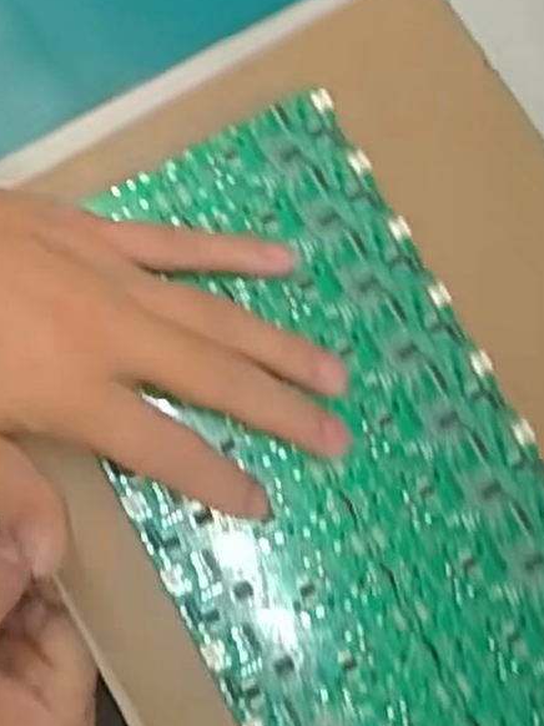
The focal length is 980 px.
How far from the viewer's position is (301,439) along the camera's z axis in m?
0.342

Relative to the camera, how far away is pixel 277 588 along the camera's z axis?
1.127 ft

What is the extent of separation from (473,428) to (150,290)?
125 millimetres

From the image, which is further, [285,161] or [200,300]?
[285,161]

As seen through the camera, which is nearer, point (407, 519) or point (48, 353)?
point (48, 353)

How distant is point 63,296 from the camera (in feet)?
1.000

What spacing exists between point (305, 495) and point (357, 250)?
0.091 meters

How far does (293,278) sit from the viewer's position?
0.358 m

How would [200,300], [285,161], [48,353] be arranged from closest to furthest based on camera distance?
[48,353] < [200,300] < [285,161]

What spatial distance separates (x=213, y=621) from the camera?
337mm

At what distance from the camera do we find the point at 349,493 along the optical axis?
351 mm

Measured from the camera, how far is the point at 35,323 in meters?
0.298

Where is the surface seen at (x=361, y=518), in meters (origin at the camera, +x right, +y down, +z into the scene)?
(0.030, 0.053, 0.350)

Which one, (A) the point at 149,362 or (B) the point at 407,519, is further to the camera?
(B) the point at 407,519

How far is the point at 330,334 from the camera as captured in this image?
0.358 m

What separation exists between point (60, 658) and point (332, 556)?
0.328 feet

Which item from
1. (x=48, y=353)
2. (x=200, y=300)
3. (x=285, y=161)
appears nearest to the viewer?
(x=48, y=353)

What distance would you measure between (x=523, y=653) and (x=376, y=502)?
0.069m

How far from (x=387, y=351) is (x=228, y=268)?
0.213 ft

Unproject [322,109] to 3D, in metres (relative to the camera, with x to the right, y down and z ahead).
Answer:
(0.019, -0.094, 0.364)

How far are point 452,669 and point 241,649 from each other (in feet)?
0.234

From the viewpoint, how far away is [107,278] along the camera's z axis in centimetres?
31.6

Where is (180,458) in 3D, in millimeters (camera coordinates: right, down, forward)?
(-30, 30, 316)
